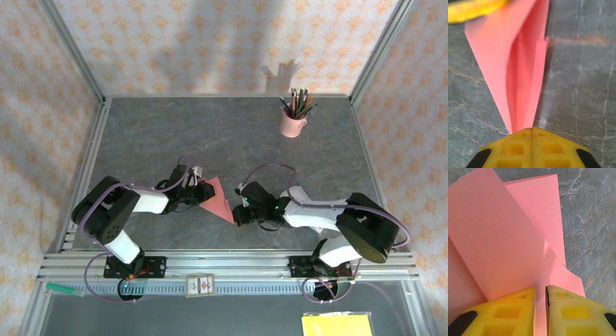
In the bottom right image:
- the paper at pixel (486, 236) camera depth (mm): 71
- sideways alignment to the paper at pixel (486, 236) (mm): left 22
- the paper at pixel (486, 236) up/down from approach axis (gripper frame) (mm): up 40
